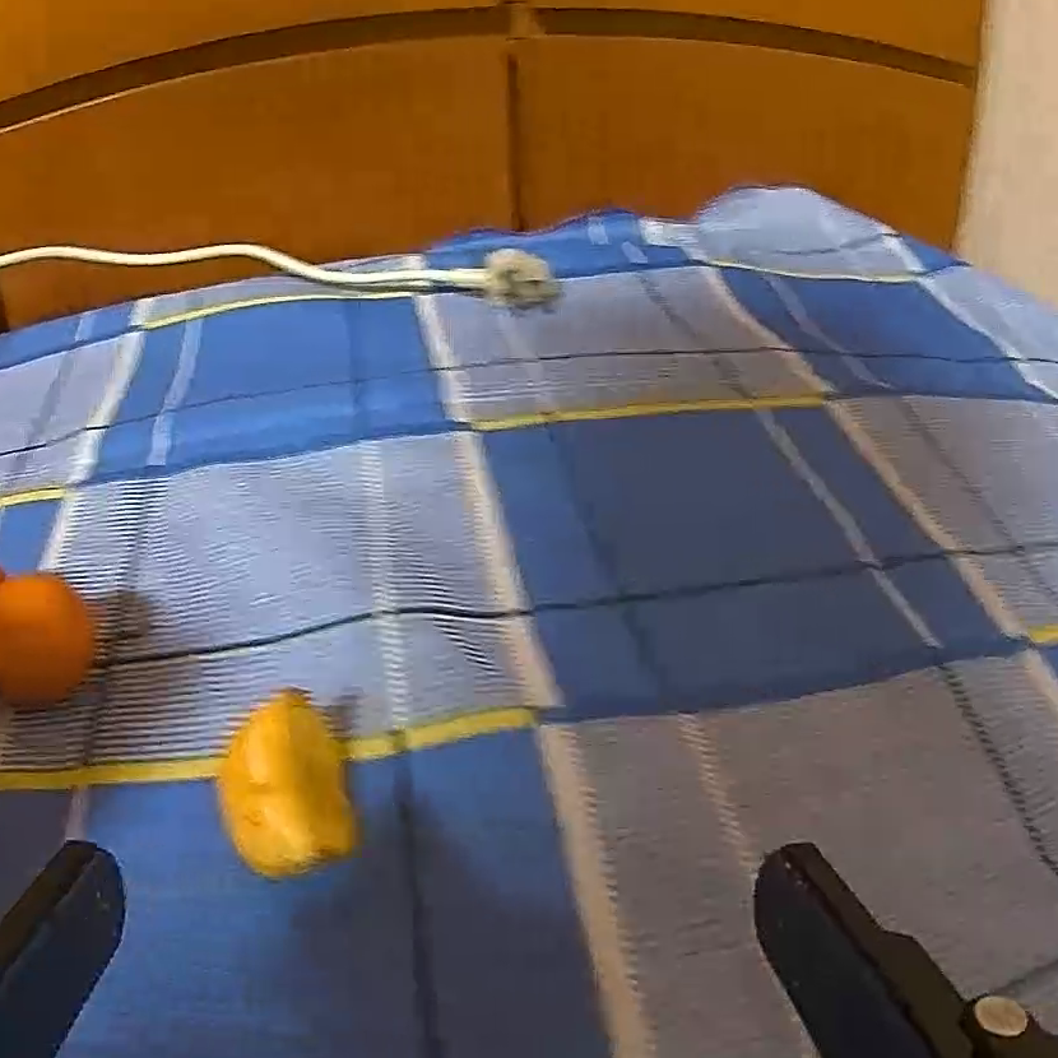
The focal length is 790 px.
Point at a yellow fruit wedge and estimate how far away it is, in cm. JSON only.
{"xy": [287, 788], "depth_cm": 18.1}
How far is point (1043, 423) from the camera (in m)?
0.315
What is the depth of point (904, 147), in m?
0.458
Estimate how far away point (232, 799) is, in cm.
18.5
